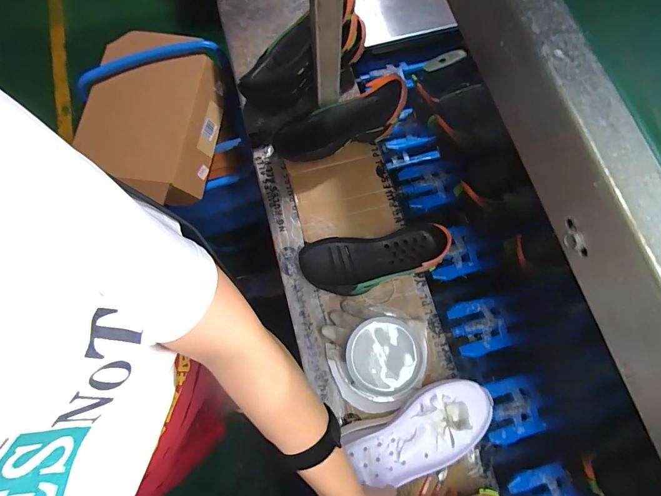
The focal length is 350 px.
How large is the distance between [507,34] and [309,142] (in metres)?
0.370

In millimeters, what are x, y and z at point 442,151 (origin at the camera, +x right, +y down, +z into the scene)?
(229, -198, 728)

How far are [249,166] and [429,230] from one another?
1.694 feet

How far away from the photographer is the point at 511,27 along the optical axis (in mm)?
301

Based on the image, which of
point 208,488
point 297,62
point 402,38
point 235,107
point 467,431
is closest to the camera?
point 467,431

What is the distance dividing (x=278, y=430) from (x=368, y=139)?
52.1cm

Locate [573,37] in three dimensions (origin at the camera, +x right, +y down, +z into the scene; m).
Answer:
(0.192, -0.167, 0.281)

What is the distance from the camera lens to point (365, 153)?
2.224 ft

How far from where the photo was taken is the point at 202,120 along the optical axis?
2.893 ft

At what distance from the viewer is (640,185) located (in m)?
0.248

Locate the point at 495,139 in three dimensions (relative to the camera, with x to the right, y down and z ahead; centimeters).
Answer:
(31.1, -20.4, 66.7)

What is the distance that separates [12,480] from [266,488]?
116.9 centimetres

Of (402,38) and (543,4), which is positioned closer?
(543,4)

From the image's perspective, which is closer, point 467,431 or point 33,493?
point 33,493

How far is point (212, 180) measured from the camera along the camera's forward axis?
907 mm

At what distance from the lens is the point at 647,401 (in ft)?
0.891

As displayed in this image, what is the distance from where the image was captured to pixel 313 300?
1.997ft

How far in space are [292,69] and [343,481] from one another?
585 mm

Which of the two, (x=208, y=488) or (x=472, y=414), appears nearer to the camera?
(x=472, y=414)

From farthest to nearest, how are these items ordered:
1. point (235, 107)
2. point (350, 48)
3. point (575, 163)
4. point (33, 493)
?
point (235, 107), point (350, 48), point (575, 163), point (33, 493)

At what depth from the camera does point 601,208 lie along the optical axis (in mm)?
264

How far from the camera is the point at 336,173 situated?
2.196 ft

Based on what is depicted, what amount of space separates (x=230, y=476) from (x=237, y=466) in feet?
0.124
